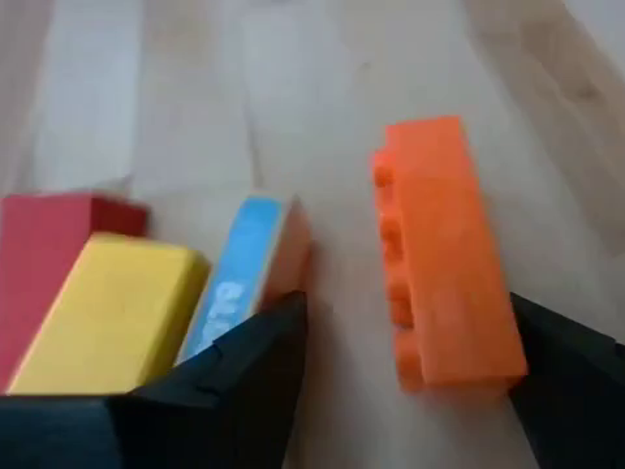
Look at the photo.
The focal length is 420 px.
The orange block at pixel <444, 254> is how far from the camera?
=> about 3.6in
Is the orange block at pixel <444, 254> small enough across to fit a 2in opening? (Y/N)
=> Y
